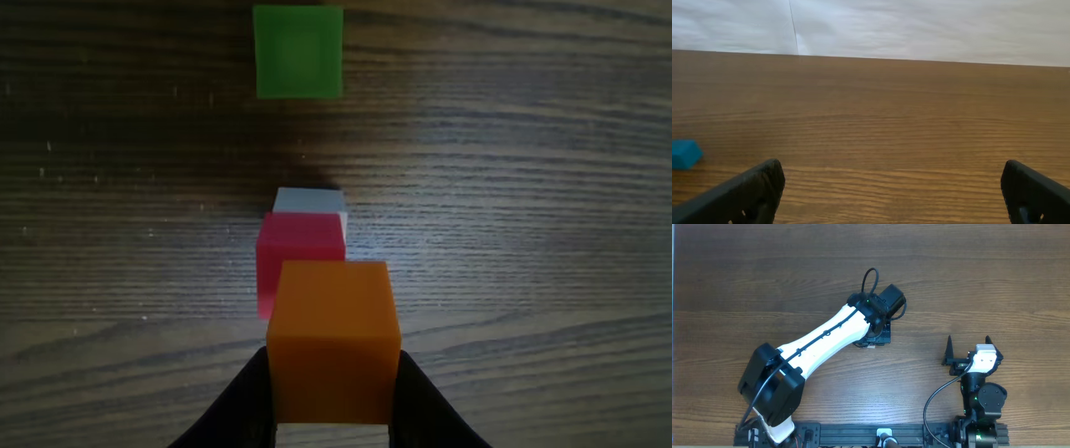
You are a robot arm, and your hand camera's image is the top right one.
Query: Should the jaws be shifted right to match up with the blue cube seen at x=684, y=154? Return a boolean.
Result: False
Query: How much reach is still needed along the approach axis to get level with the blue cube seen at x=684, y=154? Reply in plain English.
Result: The axial distance from the jaws to the blue cube seen at x=684, y=154 is 5.6in.
